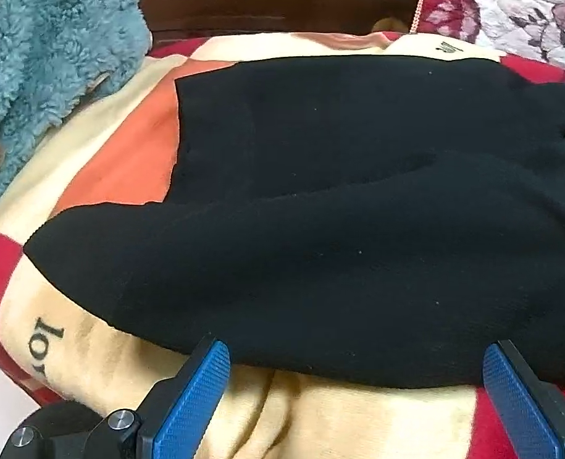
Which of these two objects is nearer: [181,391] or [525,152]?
[181,391]

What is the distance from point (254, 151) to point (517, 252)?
0.571 ft

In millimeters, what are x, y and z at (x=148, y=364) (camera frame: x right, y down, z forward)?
(-70, 66, 175)

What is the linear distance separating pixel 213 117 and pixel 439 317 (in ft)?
0.679

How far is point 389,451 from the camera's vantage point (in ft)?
0.427

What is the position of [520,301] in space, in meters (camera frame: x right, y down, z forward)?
(0.112, 0.034, 0.152)

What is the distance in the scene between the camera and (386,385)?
0.140m

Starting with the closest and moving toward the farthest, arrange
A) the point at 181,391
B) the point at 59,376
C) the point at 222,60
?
the point at 181,391, the point at 59,376, the point at 222,60

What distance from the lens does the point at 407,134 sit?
231 millimetres

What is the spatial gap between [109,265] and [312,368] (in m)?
0.090

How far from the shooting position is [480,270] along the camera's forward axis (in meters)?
0.161

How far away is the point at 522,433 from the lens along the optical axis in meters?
0.069

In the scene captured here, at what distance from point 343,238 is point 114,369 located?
13.5 centimetres

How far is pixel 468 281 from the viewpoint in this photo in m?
0.157

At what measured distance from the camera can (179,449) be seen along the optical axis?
0.076 metres

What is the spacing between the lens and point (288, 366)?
14.0 centimetres

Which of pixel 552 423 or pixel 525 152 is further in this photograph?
pixel 525 152

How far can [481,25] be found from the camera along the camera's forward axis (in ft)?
1.321

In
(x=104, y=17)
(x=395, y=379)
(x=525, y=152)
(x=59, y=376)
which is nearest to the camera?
(x=395, y=379)

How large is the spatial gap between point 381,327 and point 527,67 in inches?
12.92

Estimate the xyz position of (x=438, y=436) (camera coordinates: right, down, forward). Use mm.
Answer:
(64, 89, 135)

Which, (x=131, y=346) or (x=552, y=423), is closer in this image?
(x=552, y=423)

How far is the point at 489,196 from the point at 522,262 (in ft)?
0.126
